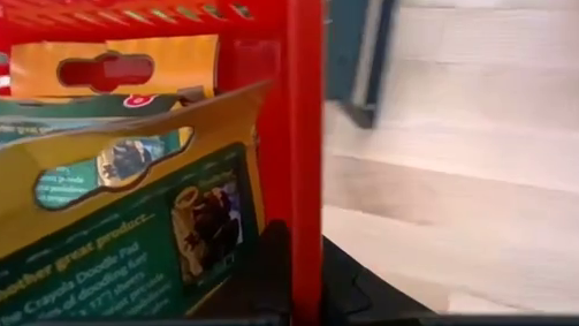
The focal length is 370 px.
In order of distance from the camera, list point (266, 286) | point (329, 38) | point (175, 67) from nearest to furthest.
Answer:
point (266, 286) → point (175, 67) → point (329, 38)

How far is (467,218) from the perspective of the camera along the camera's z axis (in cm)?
32.4

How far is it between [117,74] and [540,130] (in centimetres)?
31.6

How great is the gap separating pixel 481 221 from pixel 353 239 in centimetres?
10.5

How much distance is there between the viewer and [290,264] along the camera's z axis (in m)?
0.08

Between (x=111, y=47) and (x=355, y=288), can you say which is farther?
(x=111, y=47)

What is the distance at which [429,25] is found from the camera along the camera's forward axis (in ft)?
1.13

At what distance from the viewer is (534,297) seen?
307 millimetres

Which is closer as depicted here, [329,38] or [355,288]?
[355,288]

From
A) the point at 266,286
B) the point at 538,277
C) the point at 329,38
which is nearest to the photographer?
the point at 266,286

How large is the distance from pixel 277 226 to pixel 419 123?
0.27 m

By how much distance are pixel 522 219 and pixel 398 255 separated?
0.325ft

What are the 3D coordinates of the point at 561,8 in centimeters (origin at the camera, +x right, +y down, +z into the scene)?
(21.4, -12.2, 31.8)

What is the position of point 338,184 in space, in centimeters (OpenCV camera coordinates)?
(4.5, 2.1, 35.5)

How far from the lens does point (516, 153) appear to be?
31.8 centimetres

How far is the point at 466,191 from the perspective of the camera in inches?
12.82

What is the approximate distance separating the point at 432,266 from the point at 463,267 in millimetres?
24

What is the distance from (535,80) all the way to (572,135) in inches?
2.01

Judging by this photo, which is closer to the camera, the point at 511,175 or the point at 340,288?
the point at 340,288

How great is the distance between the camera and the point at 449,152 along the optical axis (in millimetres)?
332

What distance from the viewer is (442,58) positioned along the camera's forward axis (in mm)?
339

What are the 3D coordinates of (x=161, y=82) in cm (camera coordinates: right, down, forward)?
(-6.8, -4.2, 19.4)

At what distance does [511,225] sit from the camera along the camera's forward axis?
31.5cm
